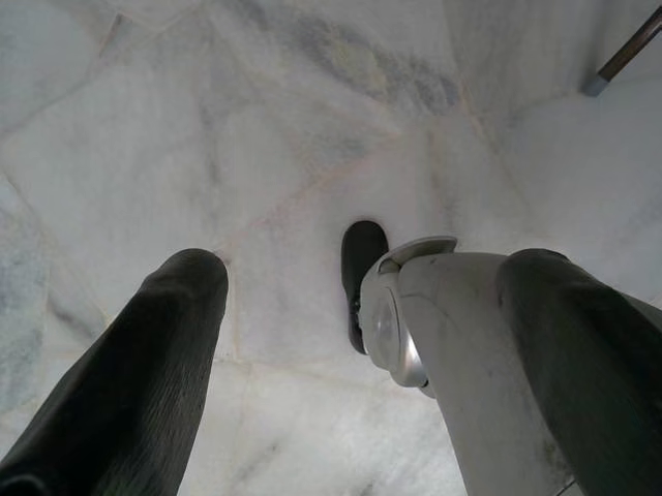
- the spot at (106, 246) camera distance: 59.1 centimeters
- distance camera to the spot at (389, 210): 58.8 centimeters
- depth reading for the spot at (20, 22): 56.8 centimeters
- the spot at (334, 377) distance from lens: 60.1 centimeters
